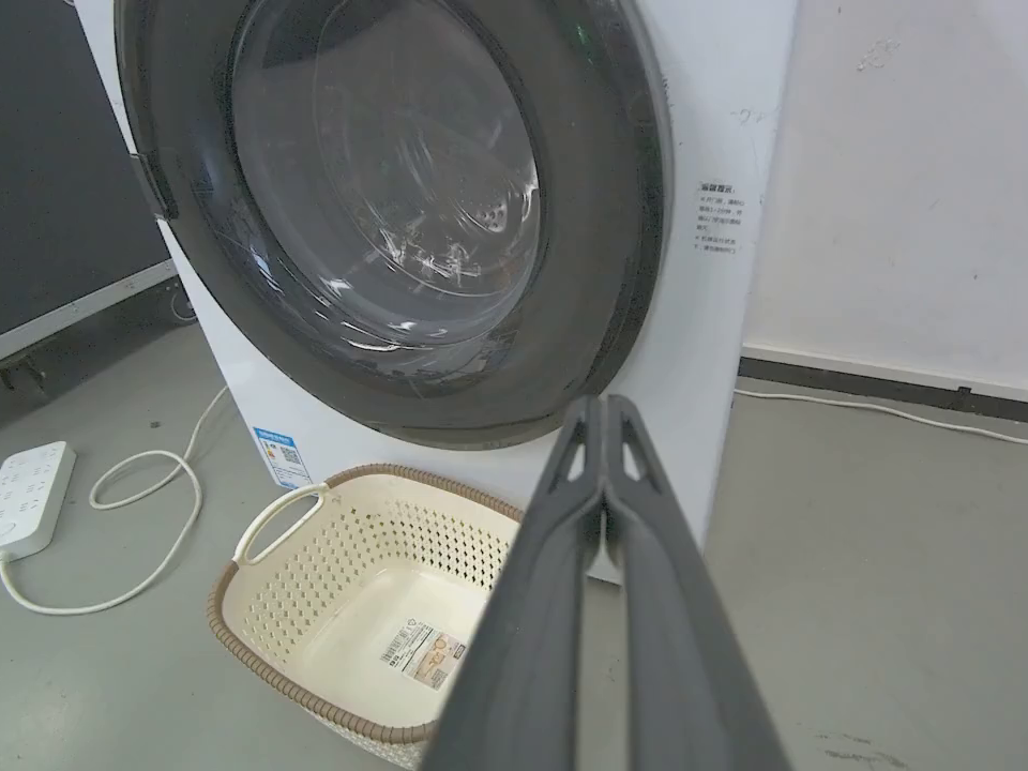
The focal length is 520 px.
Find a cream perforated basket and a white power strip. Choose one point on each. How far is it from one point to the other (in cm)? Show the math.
Cream perforated basket: pixel (343, 611), depth: about 62.9 cm
White power strip: pixel (15, 526), depth: about 71.3 cm
Difference in the image plane: about 53.7 cm
Depth difference = 71.3 - 62.9 = 8.4 cm
Distance = sqrt(difference in the image plane^2 + depth difference^2) = sqrt(53.7^2 + 8.4^2) = 54.4 cm
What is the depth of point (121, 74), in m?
0.425
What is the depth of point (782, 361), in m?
0.989
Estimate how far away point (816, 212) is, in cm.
83.5
